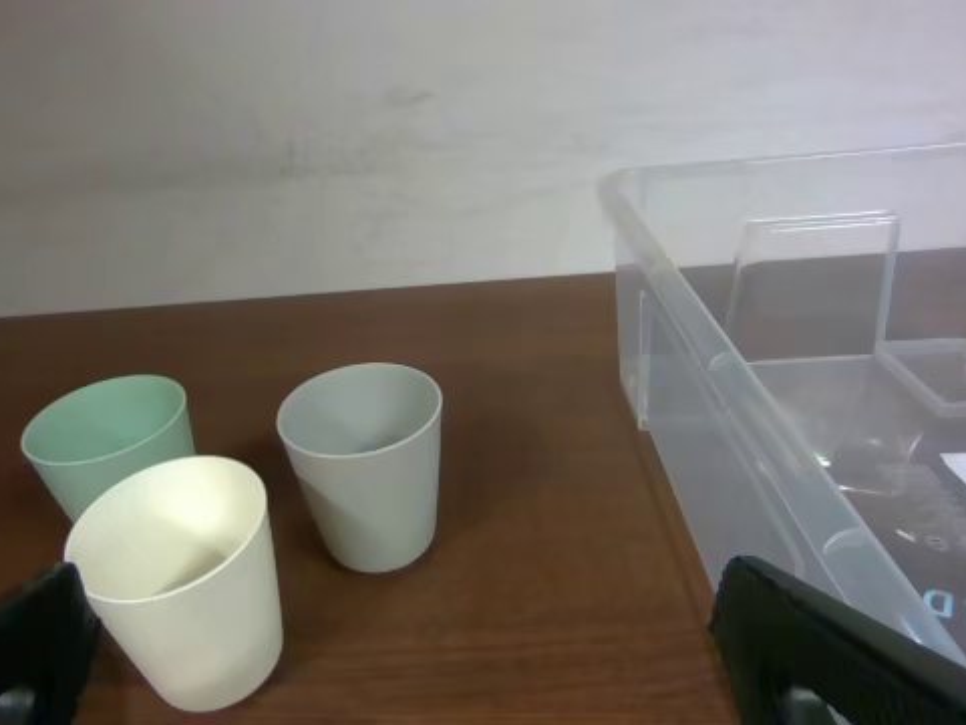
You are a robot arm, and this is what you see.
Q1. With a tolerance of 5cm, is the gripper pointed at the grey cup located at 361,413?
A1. No.

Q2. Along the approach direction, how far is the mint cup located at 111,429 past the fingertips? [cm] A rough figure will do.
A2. 23

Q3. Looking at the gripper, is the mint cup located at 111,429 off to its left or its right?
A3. left

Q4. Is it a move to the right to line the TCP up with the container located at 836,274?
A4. Yes.

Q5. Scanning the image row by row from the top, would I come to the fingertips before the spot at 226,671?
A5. Yes.

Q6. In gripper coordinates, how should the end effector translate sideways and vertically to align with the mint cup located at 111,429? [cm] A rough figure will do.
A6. 16 to the left, 12 down

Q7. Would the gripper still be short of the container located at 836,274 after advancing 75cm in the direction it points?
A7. No.

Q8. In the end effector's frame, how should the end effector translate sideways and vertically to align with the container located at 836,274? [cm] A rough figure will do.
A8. 27 to the right, 6 down

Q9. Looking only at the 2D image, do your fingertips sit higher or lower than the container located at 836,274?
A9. Lower.

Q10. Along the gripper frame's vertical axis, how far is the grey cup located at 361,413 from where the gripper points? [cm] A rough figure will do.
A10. 10 down

